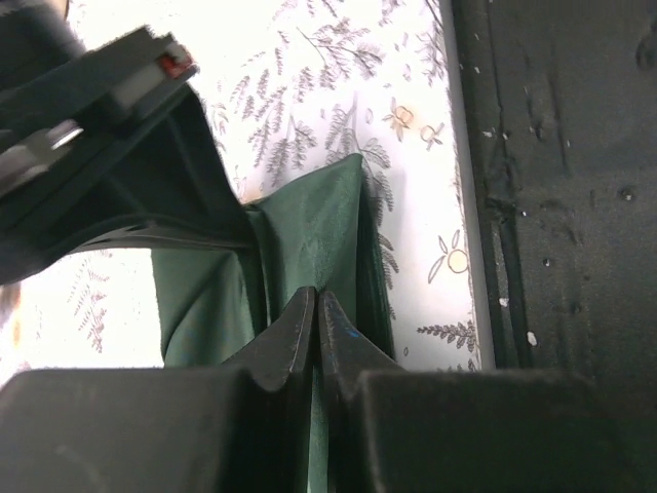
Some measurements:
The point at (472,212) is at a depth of 14.7cm.
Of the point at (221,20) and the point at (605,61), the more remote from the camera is the point at (221,20).
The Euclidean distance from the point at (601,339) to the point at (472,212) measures 5.7cm.
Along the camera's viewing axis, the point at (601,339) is 11.9cm out.
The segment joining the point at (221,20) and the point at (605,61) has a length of 21.8cm.
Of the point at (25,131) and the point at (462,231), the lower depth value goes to the point at (25,131).
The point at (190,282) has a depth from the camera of 22.0cm.
